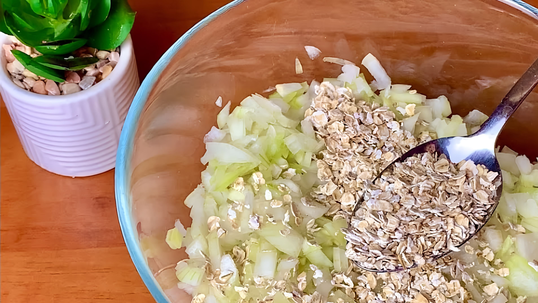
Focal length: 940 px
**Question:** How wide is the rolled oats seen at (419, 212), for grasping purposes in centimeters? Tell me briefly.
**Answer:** The real-world width of the rolled oats seen at (419, 212) is close to 4.6 cm.

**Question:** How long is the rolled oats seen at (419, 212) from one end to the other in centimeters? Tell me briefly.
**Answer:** Measured end to end, the rolled oats seen at (419, 212) is approximately 7.6 cm.

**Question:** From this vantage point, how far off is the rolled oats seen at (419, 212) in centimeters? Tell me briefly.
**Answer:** The distance from the camera to the rolled oats seen at (419, 212) is 42.3 cm.

